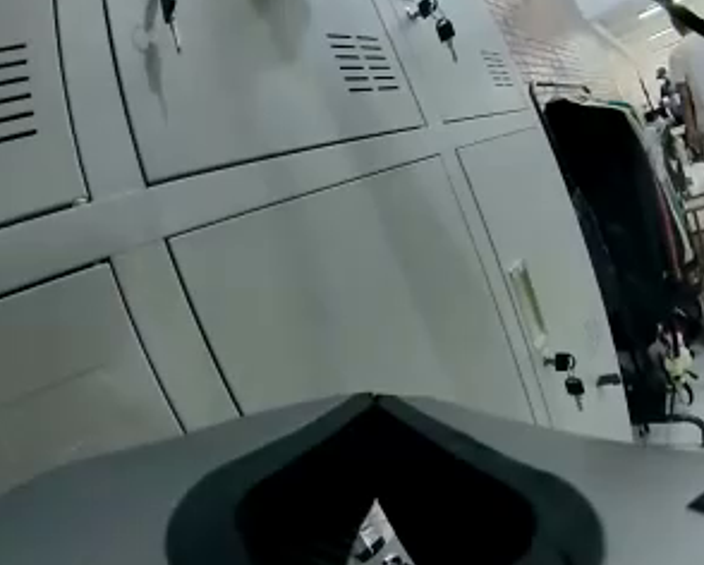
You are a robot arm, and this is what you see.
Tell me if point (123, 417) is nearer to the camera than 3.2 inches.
no
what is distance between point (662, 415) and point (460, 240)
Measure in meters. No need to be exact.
approx. 1.54 meters
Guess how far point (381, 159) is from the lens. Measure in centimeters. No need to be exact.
approx. 28 centimeters
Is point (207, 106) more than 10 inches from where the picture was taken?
no
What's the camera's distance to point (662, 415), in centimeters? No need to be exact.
approx. 117 centimeters
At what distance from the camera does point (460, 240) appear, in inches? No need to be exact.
approx. 13 inches
